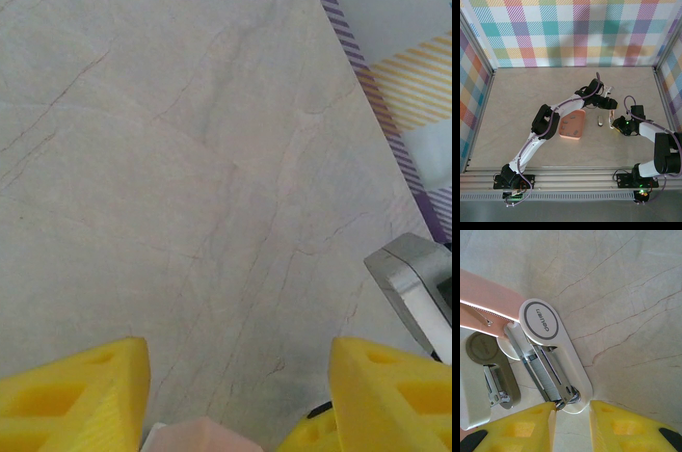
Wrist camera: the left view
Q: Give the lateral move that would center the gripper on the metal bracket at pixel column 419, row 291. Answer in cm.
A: Right by 6.0 centimetres
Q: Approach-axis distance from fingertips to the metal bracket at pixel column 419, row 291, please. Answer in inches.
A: ~1.6 inches
